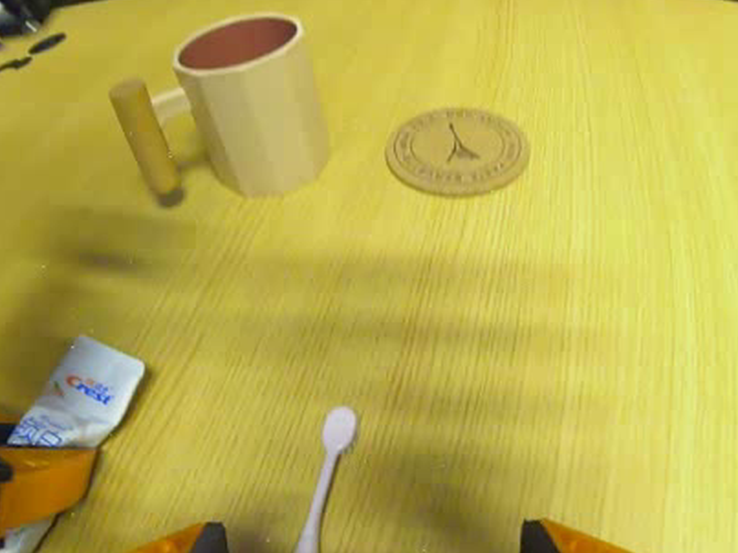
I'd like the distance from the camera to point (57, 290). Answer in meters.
~0.342 m
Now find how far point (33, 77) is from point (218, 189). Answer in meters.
~0.374 m
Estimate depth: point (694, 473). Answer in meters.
~0.214 m
